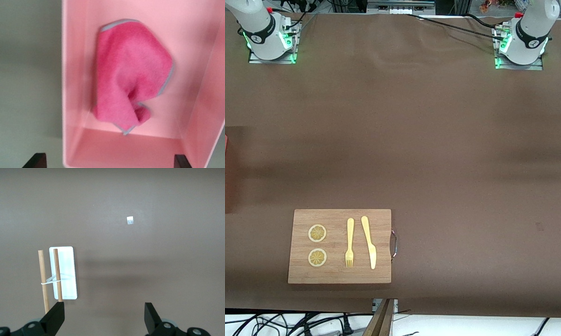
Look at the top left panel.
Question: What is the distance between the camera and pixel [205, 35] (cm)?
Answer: about 35.6 centimeters

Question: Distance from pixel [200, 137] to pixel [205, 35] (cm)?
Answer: about 18.4 centimeters

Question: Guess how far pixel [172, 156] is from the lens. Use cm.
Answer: about 41.5 centimeters

